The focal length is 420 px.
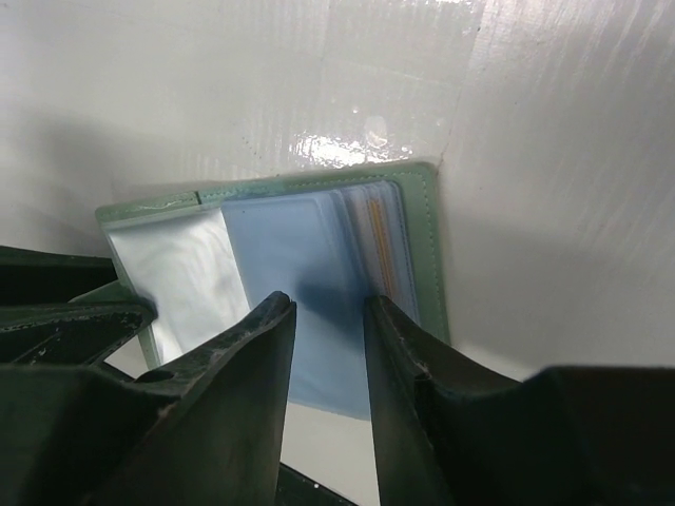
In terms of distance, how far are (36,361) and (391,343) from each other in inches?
6.52

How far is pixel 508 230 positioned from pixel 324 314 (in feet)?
0.240

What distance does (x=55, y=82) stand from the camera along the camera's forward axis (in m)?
0.198

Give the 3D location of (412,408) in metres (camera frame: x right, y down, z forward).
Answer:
(0.012, 0.024, 0.064)

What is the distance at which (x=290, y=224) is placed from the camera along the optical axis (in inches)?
5.96

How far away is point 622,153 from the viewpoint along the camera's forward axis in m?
0.116

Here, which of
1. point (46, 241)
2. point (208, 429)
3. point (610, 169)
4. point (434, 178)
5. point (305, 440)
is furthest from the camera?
point (46, 241)

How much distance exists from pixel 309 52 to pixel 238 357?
0.108 metres

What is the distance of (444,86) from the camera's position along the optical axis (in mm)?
129

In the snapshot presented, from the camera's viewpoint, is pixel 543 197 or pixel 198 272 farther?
pixel 198 272

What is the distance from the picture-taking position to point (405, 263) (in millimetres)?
149

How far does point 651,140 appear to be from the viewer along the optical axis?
11.2cm

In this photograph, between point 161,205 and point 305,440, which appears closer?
point 161,205

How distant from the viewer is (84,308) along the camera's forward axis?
0.602ft

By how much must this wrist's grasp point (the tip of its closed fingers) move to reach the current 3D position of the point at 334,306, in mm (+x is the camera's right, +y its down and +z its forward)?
(2, 3, 7)

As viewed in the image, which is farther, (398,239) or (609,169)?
(398,239)

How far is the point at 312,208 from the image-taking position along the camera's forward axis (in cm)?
14.4

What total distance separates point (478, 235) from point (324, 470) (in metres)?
0.161

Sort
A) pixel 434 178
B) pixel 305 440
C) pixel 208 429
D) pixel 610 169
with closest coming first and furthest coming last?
pixel 208 429 → pixel 610 169 → pixel 434 178 → pixel 305 440

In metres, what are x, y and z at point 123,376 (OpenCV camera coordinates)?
(-0.143, 0.086, 0.277)

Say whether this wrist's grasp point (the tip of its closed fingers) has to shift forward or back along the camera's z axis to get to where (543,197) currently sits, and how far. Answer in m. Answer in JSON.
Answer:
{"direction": "back", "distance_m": 0.021}

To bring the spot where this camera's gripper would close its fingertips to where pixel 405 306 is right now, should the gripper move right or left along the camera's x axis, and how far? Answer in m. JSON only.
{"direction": "right", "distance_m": 0.029}

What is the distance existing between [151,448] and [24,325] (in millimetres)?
167

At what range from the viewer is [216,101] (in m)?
0.165

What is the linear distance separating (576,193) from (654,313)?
4.6 centimetres

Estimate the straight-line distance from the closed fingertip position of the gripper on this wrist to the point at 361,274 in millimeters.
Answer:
15

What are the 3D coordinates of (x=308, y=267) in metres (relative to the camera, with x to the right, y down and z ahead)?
(-0.010, 0.006, 0.155)
